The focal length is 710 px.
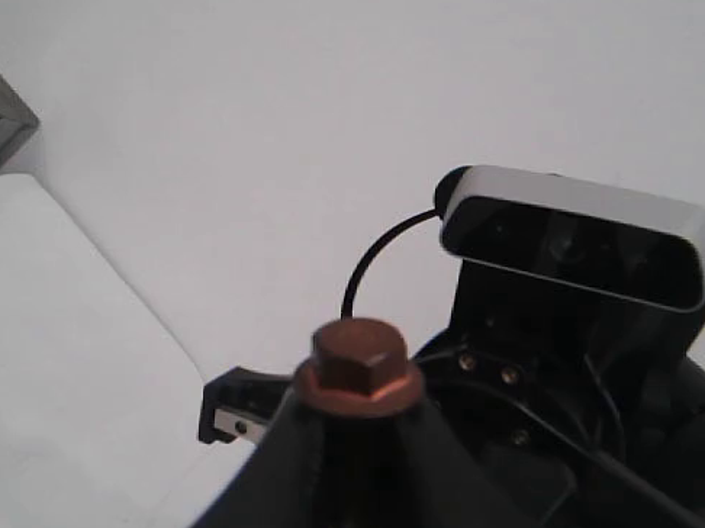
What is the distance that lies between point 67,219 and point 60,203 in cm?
2.6

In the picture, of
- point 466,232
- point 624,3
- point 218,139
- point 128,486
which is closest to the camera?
point 466,232

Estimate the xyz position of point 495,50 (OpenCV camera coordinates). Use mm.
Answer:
(142, -213, 712)

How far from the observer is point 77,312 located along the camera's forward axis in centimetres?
68.6

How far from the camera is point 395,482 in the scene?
0.316ft

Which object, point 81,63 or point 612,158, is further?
point 81,63

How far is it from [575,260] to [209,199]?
632 millimetres

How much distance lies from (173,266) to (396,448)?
2.403ft

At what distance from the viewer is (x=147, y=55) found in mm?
785

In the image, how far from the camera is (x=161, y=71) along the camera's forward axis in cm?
78.3

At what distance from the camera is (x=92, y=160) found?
2.654ft

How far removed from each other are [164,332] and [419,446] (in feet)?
2.419

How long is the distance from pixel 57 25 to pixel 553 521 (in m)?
0.804

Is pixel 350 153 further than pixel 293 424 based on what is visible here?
Yes

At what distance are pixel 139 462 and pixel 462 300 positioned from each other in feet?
1.455

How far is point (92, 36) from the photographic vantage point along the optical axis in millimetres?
797

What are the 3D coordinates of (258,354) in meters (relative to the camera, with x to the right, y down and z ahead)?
(-0.103, 0.100, 0.787)

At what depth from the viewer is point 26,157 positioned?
0.825 m

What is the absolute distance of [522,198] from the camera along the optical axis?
197 mm

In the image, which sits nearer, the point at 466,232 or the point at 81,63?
the point at 466,232

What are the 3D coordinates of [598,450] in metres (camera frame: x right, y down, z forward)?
(0.065, 0.049, 0.192)

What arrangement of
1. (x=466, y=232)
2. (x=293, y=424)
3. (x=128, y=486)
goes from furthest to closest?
1. (x=128, y=486)
2. (x=466, y=232)
3. (x=293, y=424)

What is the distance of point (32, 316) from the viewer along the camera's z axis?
0.625 m
